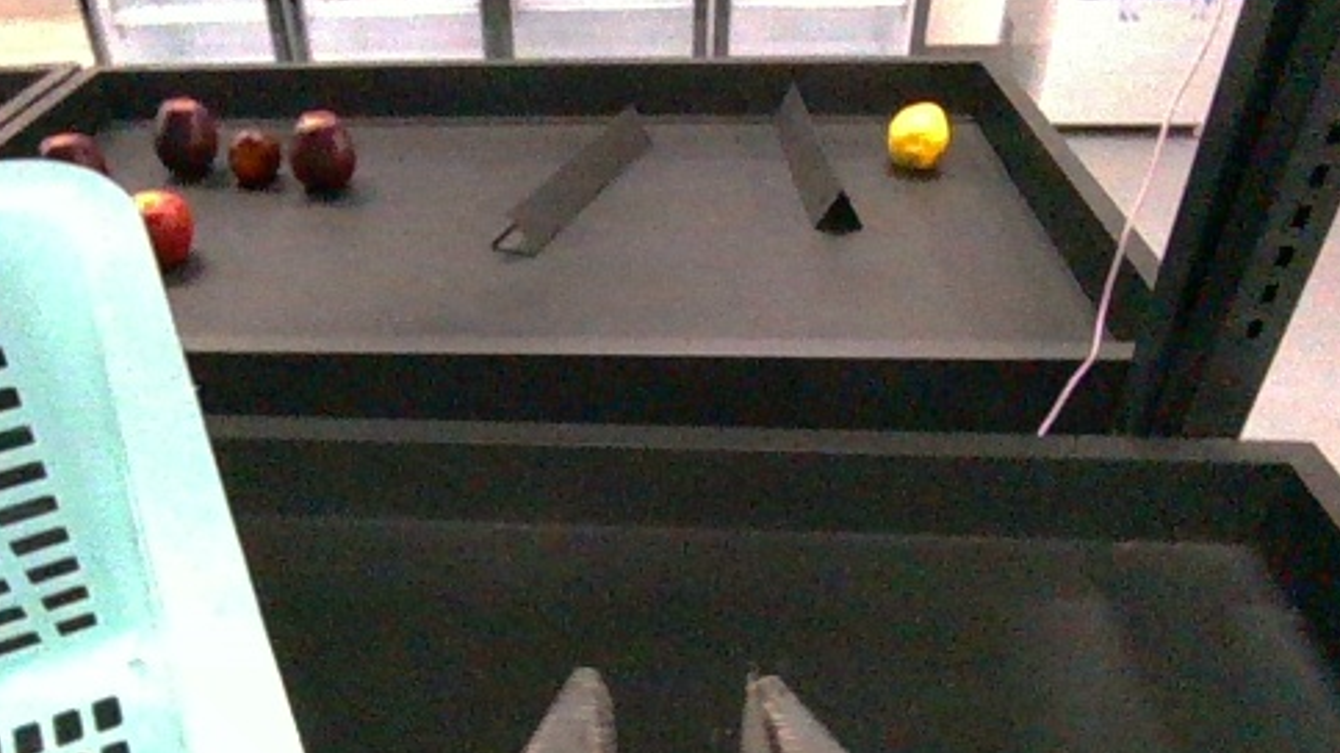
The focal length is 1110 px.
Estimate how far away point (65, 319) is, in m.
0.295
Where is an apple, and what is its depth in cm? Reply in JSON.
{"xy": [167, 211], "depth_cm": 109.3}
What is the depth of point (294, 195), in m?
1.249
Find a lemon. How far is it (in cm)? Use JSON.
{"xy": [923, 128], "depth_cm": 123.8}
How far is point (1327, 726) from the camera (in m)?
0.621
